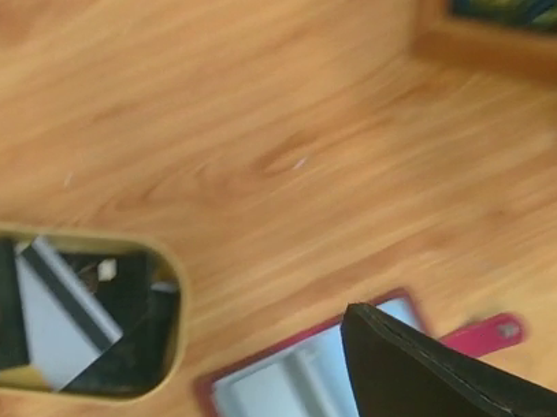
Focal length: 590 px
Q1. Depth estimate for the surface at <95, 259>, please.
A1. 0.369 metres

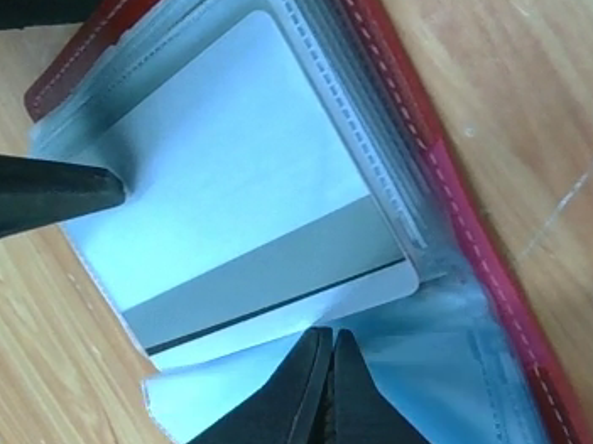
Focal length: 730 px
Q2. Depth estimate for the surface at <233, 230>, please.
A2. 0.148 metres

